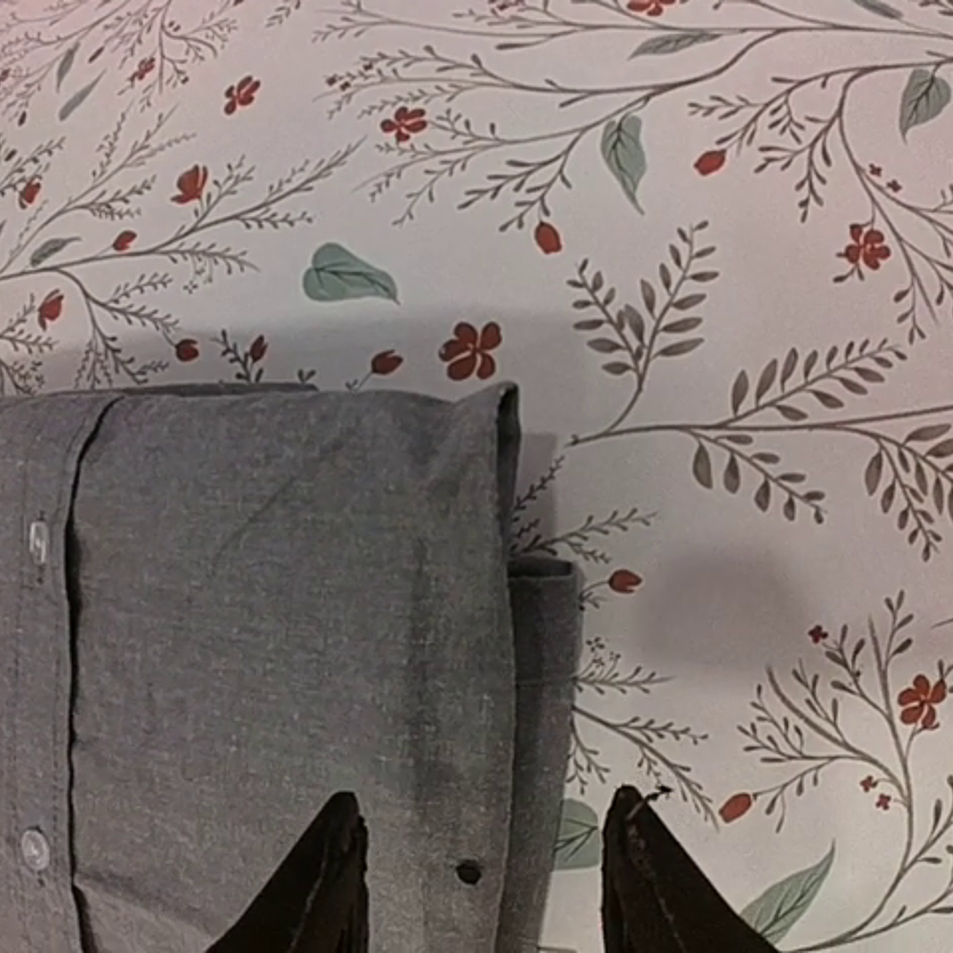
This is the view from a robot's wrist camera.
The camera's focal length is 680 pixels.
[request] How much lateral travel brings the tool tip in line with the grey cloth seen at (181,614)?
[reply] 6.7 centimeters to the left
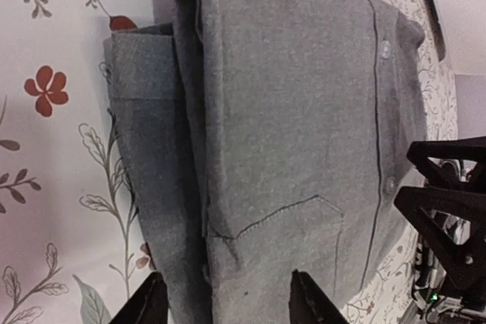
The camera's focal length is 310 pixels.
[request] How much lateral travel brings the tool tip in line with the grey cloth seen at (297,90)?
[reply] 2.9 centimeters to the right
